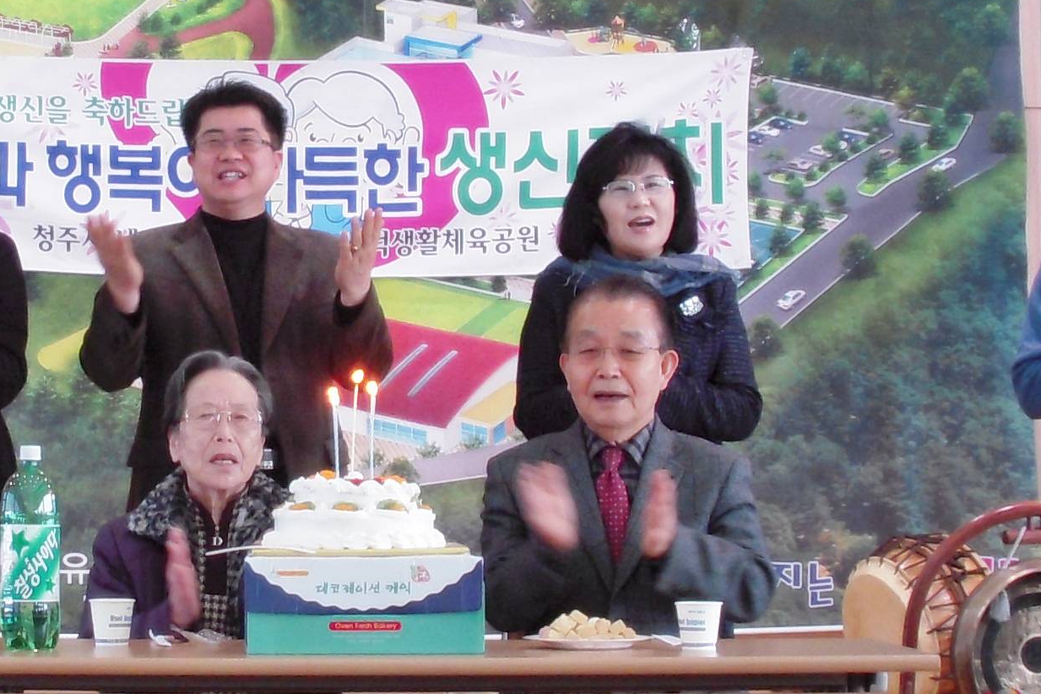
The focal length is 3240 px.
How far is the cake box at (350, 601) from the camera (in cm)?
487.2
